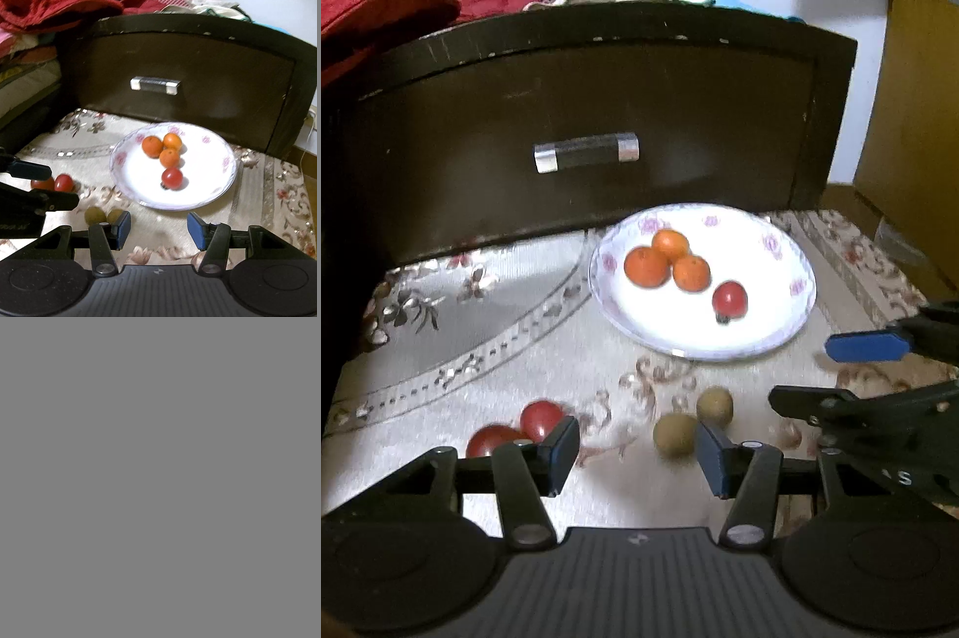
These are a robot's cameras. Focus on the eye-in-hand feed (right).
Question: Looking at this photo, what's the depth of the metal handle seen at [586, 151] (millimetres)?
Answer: 284 millimetres

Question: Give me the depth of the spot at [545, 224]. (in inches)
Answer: 13.7 inches

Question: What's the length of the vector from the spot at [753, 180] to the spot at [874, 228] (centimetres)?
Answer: 65.2 centimetres

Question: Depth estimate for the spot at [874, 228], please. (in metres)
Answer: 0.781 metres

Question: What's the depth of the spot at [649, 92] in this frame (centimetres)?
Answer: 26.9 centimetres

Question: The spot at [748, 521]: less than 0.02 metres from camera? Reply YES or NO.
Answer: NO

